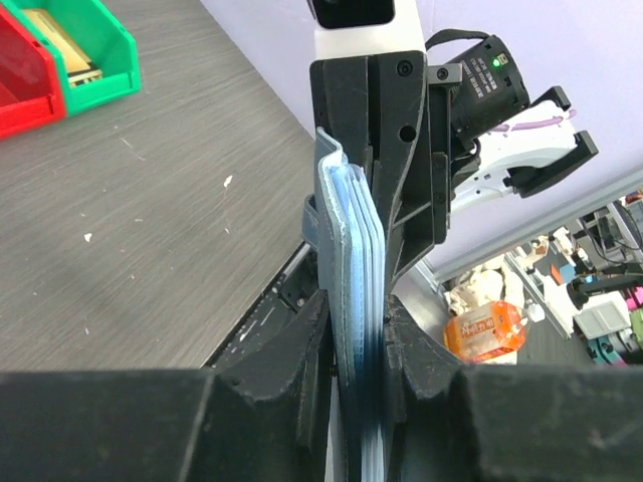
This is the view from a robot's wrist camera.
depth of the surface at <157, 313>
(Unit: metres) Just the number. 0.510
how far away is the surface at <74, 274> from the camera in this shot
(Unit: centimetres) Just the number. 46.9
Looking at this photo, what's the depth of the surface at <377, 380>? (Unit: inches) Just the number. 4.6
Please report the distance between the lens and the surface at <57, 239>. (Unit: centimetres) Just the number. 47.4
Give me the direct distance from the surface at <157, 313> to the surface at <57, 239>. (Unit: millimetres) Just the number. 127
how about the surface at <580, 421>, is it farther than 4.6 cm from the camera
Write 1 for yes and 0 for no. 0
